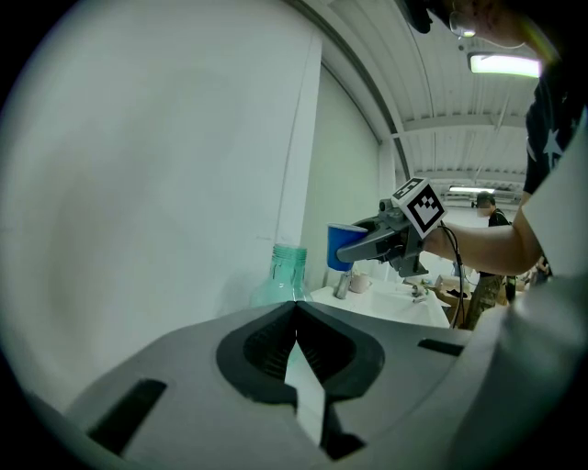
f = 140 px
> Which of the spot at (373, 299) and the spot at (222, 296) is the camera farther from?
The spot at (373, 299)
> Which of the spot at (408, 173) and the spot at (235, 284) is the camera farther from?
The spot at (408, 173)
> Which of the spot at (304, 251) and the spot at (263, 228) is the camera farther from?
The spot at (263, 228)
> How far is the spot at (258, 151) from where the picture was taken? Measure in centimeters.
31.3 centimeters
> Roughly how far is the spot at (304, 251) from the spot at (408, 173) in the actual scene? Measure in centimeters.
356.8 centimeters
